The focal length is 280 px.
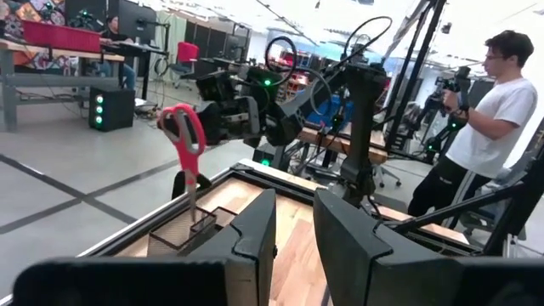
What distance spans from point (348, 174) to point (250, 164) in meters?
0.373

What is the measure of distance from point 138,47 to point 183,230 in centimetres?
392.5

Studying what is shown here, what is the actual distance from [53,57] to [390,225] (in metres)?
3.482

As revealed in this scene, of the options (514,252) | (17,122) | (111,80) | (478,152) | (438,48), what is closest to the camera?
(514,252)

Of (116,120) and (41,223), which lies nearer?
(41,223)

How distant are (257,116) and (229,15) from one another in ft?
18.217

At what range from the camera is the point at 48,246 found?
4.858ft

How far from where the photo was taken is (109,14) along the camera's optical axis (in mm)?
3429

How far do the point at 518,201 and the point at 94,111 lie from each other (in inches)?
147.18

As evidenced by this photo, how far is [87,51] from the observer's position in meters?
2.964

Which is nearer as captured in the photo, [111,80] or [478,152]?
[478,152]

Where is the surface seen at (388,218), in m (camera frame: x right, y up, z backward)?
(0.329, -0.179, -0.784)

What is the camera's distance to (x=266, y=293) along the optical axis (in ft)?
0.234

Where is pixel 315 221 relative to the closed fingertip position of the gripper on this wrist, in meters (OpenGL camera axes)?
(0.005, -0.004, 0.012)

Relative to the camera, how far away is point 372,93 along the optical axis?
58.5cm

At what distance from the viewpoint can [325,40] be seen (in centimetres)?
527.1

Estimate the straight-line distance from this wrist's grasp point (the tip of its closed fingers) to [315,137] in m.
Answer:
1.700

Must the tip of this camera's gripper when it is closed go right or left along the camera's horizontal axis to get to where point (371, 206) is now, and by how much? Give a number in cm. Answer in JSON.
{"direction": "right", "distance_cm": 27.3}

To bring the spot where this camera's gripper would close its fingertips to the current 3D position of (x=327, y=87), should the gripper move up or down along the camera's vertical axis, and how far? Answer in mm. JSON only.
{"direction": "up", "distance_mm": 161}

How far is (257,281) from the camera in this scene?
0.056 m

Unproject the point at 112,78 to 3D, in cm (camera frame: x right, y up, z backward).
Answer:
(-208.5, 99.3, -353.2)

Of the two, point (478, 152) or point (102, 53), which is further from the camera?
point (102, 53)

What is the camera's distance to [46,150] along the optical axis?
8.213 feet

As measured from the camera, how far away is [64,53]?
2.762 m

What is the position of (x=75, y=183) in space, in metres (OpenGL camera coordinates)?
(-1.543, -0.216, -2.118)

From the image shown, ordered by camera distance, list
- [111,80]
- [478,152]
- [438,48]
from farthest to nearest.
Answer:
1. [438,48]
2. [111,80]
3. [478,152]

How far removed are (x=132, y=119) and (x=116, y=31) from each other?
1146 millimetres
